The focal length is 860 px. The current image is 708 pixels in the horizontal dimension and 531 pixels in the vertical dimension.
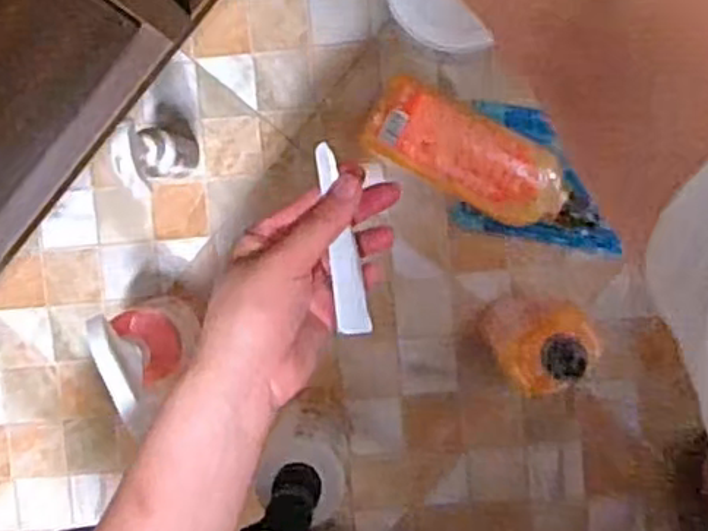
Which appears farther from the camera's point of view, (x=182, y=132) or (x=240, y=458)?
(x=182, y=132)

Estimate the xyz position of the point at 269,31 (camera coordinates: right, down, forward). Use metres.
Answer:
(-0.075, -0.209, 0.761)

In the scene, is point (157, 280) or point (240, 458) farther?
point (157, 280)

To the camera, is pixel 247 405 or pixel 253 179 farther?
pixel 253 179

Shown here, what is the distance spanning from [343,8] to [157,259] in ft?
0.930

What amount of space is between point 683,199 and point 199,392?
27.3 centimetres

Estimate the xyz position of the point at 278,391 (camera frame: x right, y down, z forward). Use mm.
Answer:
(-39, 64, 440)

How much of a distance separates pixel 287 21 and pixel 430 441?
405 millimetres

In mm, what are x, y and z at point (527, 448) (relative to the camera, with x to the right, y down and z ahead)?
(157, 166, 785)

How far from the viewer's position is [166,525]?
1.362 feet

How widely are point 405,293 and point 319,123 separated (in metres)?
0.172

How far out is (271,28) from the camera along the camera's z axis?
76.0 cm

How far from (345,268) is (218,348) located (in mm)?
90

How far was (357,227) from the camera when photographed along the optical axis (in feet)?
1.570

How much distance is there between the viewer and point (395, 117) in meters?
0.708

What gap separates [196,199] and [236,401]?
1.242 ft

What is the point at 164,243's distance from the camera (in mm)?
787

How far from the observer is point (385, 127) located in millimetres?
713

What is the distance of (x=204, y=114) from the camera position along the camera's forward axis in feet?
2.518

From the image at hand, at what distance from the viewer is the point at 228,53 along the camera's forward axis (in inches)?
29.94

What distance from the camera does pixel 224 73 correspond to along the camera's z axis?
0.763 meters
